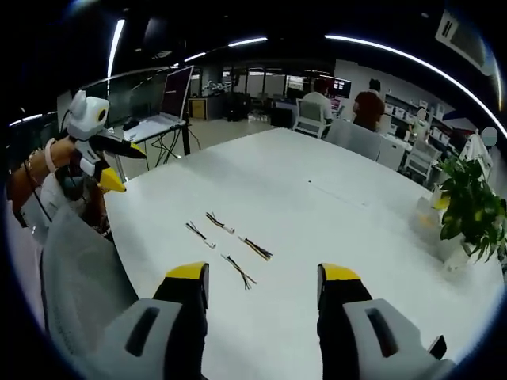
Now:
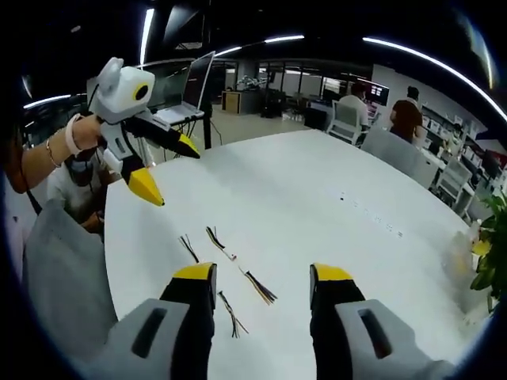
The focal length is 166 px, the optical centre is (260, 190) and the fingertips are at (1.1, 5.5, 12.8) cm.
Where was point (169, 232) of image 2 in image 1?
[175, 221]
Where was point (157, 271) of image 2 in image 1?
[171, 252]
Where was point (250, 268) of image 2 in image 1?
[247, 237]
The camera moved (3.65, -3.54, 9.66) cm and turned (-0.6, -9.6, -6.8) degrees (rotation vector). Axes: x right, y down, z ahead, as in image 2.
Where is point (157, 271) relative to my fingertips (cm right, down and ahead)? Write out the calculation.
In image 1: (171, 252)
Lens distortion: too large to triangulate
Depth by eye ≈ 22.7 cm
Right of the camera ≈ -18.2 cm
Down from the camera ≈ 14.3 cm
Offset = (right, down, depth) − fingertips = (-18.2, 14.3, 22.7) − (1.1, 5.5, 12.8) = (-19.3, 8.8, 9.9) cm
Would the fingertips close on that exact spot? no
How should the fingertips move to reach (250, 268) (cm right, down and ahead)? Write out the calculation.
In image 1: (247, 237)
Lens distortion: too large to triangulate
Depth by eye ≈ 26.0 cm
Right of the camera ≈ -1.6 cm
Down from the camera ≈ 13.3 cm
Offset = (right, down, depth) − fingertips = (-1.6, 13.3, 26.0) − (1.1, 5.5, 12.8) = (-2.7, 7.8, 13.2) cm
Would the fingertips close on that exact spot? no
